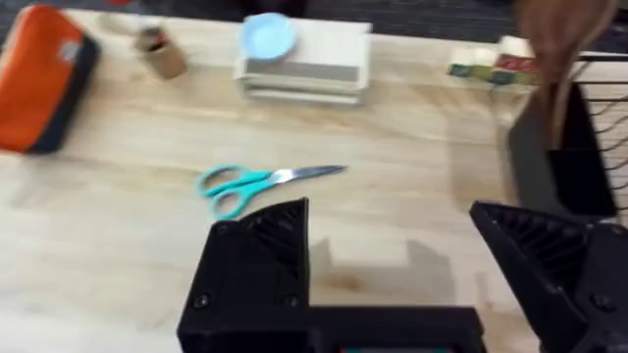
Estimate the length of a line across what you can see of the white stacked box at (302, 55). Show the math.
True span ~ 11.7 cm
Endpoints: (300, 100), (305, 19)
Apparent span = sqrt((305 - 300)**2 + (100 - 19)**2) = 81 px
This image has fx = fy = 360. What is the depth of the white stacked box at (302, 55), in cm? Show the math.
Depth = focal length * true span / apparent span = 360 * 11.7 / 81 = 52.0 cm
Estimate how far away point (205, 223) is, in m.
0.495
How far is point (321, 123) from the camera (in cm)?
53.6
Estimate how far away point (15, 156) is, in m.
0.542
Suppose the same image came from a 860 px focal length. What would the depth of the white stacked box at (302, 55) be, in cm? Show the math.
Depth = focal length * true span / apparent span = 860 * 11.7 / 81 = 124.2 cm
